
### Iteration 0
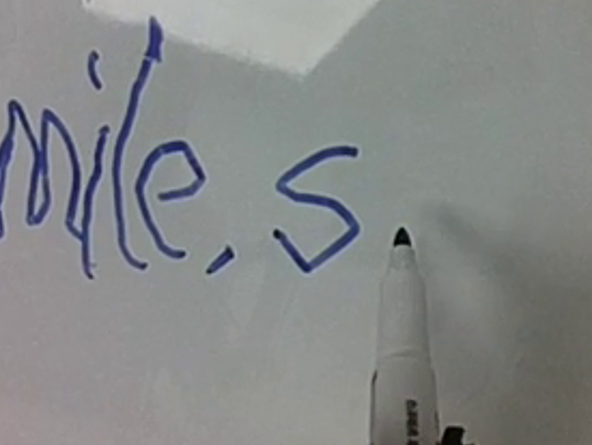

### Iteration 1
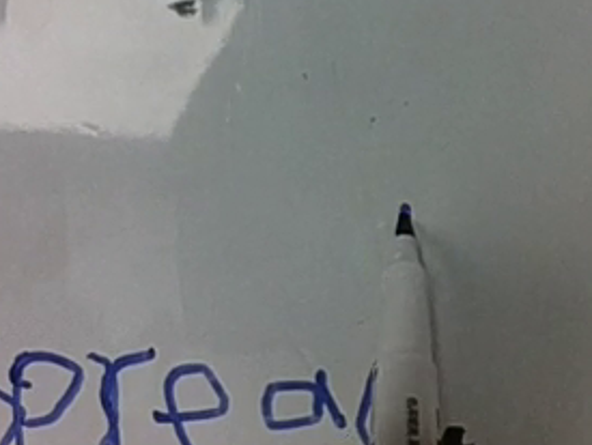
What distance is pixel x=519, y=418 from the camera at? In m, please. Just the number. 0.149
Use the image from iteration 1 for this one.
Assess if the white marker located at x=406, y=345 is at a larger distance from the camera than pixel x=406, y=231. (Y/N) N
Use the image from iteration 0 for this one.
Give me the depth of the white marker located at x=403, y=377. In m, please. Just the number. 0.111
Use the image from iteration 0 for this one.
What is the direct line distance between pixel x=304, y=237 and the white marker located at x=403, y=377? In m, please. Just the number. 0.059
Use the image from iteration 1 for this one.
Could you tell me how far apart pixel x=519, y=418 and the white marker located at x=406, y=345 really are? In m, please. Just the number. 0.052
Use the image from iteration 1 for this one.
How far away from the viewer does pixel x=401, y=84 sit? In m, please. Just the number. 0.129
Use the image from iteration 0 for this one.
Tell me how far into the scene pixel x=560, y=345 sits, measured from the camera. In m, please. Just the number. 0.161
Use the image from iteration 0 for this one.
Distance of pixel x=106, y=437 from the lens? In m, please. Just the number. 0.197
